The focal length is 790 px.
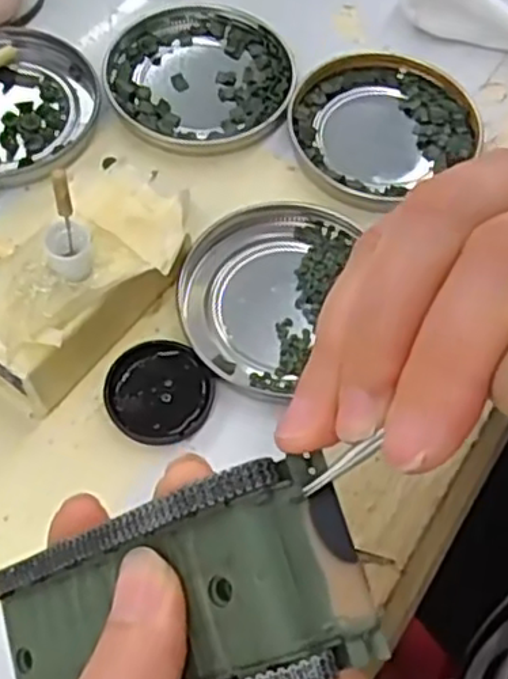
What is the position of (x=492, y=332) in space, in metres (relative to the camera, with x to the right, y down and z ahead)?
(0.042, -0.001, 0.138)

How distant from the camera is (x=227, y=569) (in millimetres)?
161

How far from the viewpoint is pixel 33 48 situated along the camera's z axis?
0.340m

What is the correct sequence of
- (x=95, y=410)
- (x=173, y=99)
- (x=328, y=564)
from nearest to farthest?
(x=328, y=564) < (x=95, y=410) < (x=173, y=99)

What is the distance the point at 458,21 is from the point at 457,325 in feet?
0.847

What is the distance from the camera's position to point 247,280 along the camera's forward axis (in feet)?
0.971

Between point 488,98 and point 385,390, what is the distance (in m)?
0.236

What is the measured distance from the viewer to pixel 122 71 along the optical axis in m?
0.341

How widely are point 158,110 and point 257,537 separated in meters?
0.220

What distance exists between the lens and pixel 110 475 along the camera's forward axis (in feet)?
0.858

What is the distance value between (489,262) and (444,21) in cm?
25.3

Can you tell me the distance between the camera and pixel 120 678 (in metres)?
0.155

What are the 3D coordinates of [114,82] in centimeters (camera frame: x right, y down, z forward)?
(-5.9, -11.0, 33.6)

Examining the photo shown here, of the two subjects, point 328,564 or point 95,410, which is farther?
point 95,410

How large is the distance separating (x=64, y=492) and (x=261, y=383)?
0.243ft

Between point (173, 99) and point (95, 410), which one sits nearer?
point (95, 410)

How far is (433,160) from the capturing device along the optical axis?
1.053 feet

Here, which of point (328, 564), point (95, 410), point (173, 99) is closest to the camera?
point (328, 564)

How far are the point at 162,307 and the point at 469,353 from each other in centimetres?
16.7

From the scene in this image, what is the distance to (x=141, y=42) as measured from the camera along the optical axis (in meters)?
0.348

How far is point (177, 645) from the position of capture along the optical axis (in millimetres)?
160

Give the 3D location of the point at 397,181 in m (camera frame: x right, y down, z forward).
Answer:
(0.058, -0.064, 0.315)
